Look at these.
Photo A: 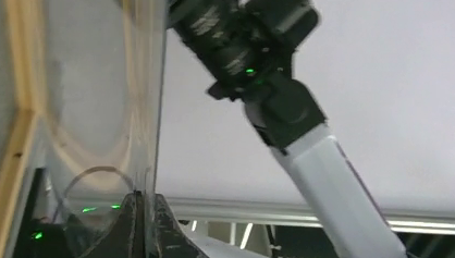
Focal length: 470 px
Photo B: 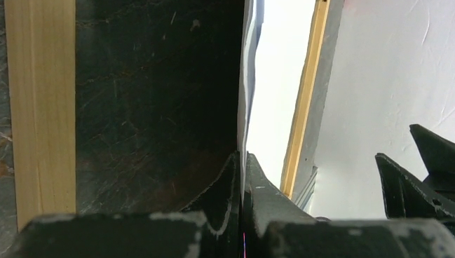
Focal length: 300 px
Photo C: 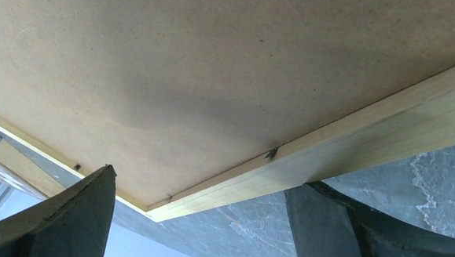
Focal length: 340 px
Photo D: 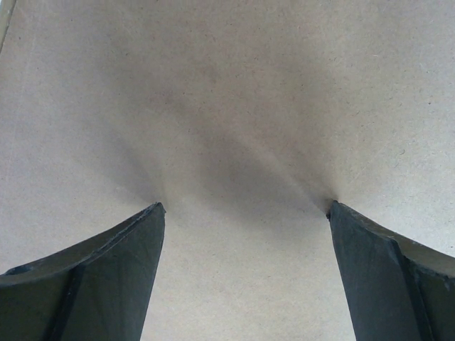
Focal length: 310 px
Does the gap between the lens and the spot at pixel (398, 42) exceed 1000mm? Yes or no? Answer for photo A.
No

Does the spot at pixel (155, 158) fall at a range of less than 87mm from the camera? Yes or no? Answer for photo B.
No

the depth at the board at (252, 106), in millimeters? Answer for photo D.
Approx. 124mm

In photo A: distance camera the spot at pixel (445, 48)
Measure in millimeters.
Approx. 766mm

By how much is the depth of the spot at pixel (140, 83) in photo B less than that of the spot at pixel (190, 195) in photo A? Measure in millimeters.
728mm

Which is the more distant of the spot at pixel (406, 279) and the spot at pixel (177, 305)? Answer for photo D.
The spot at pixel (177, 305)

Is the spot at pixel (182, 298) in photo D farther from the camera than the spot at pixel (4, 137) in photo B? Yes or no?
Yes

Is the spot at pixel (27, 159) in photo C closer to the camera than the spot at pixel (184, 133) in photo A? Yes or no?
Yes

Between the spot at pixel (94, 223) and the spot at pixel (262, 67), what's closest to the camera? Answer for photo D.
The spot at pixel (262, 67)

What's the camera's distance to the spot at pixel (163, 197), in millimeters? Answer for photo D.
Approx. 154mm

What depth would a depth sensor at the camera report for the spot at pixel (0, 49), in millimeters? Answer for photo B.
Approx. 109mm

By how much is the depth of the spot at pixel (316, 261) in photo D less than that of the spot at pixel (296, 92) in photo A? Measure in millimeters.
324mm

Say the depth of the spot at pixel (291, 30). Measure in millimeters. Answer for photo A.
Approx. 493mm

